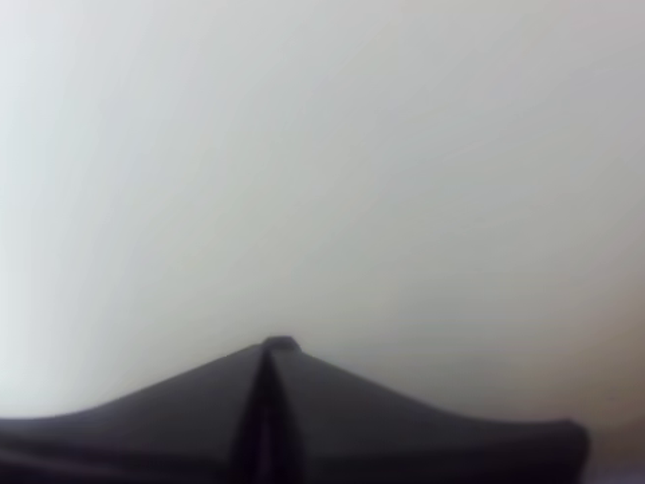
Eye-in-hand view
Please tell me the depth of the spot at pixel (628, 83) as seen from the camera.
14.0 inches
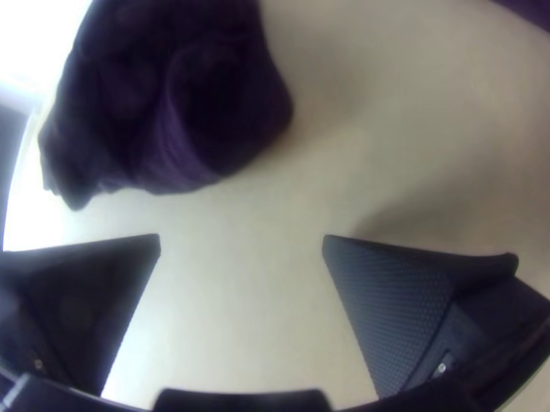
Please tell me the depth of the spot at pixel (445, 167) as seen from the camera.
4.3 inches
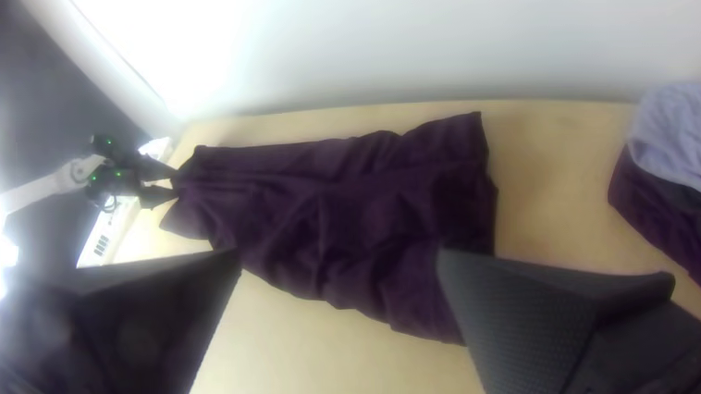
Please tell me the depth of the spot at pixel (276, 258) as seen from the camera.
14.1 inches
